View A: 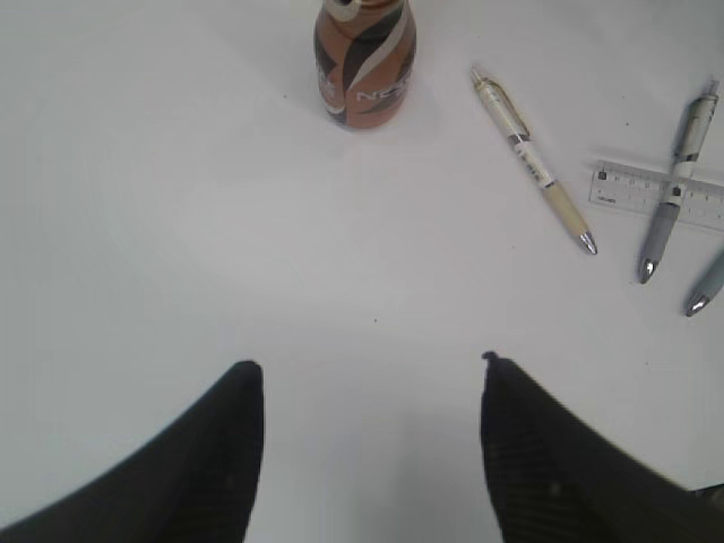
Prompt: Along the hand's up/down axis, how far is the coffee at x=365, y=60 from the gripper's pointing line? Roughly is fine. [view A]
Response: Move 6 cm up.

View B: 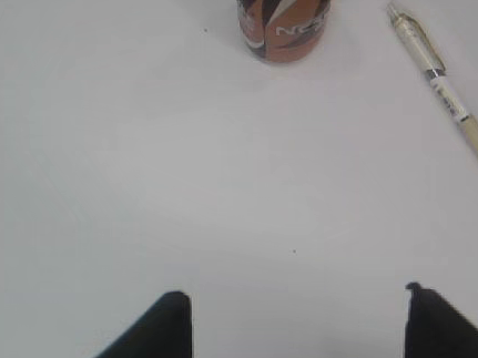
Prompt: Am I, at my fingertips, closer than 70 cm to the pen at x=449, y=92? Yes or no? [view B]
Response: Yes

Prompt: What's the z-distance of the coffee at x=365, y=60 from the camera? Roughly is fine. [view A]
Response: Around 28 cm.

